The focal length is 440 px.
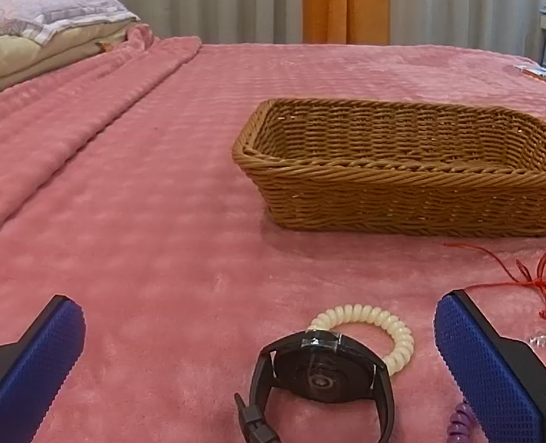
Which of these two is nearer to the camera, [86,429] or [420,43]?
[86,429]

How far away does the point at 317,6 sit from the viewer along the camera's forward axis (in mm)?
1835

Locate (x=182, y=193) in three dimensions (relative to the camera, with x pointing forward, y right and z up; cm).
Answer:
(37.9, -7.9, 2.4)

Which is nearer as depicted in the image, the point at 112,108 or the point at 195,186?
the point at 195,186

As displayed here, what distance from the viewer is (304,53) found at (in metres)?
1.156

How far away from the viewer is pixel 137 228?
32.3cm

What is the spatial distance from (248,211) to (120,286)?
127 millimetres

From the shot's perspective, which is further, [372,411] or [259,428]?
[372,411]

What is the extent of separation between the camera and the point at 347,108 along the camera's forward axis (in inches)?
16.86

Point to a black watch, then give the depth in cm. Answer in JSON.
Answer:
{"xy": [318, 407], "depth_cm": 18.5}

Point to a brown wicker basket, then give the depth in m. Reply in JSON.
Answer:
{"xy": [418, 168], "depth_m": 0.272}

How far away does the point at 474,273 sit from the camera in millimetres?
268

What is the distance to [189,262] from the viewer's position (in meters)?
0.287

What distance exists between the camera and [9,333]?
0.704 ft

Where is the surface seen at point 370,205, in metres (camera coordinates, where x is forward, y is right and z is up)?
(0.298, 0.067, 0.010)

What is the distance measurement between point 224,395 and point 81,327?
103 mm

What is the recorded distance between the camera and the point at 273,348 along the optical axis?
0.187 m

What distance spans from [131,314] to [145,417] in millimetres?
75

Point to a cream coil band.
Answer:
[368,332]

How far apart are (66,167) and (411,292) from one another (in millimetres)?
367
